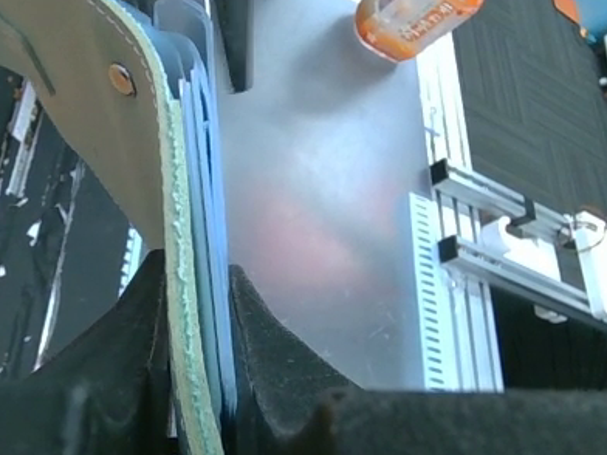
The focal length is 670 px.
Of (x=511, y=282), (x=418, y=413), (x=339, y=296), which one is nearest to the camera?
(x=418, y=413)

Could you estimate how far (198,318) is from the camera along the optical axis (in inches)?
3.34

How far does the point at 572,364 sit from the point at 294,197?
1.829ft

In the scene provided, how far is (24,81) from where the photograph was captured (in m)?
0.549

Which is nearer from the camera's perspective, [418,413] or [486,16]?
[418,413]

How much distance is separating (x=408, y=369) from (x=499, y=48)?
2788 millimetres

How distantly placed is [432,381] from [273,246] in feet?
0.743

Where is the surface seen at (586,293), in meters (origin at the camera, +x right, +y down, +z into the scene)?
(0.369, 0.085, 0.955)

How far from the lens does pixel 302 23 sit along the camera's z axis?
83.0 centimetres

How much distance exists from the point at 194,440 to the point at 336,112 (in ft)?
2.457

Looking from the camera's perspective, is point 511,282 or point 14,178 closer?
point 14,178

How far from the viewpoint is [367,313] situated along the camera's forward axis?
27.88 inches

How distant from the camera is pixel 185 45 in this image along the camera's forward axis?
103 mm

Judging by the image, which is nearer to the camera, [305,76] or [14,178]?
[14,178]

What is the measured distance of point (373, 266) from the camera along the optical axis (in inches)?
29.21

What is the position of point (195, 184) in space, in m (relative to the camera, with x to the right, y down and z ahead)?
(-0.015, -0.006, 0.093)

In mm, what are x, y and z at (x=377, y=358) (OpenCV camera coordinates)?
(70, 129, 692)

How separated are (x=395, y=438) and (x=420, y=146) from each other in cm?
87.3

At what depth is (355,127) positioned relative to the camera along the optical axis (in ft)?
2.679

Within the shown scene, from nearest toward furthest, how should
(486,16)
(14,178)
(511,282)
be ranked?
(14,178) → (511,282) → (486,16)

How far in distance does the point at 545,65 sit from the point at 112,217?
10.771 feet

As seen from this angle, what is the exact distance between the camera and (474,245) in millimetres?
828

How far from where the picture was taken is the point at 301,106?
76.9cm
